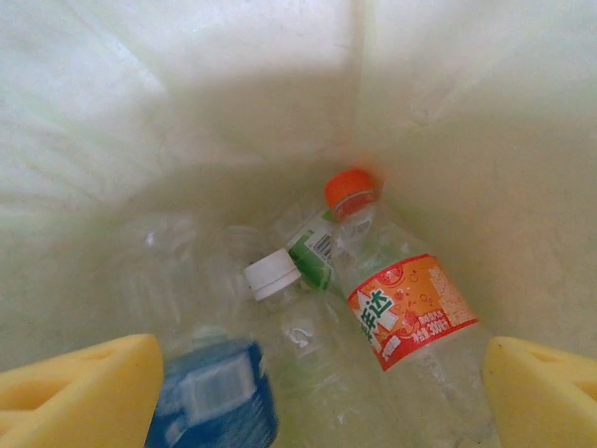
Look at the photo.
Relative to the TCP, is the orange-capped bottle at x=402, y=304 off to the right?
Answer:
yep
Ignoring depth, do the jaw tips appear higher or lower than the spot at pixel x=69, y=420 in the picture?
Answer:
higher
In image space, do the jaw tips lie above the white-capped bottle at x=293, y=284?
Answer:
nope
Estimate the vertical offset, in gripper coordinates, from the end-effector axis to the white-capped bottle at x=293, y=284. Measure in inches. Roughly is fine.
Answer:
down: 3 inches
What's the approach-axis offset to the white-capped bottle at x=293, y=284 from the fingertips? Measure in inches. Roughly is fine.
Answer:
5 inches
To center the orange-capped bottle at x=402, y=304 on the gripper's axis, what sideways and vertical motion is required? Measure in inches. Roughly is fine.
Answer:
right: 2 inches; down: 2 inches
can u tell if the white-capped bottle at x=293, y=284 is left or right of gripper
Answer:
left
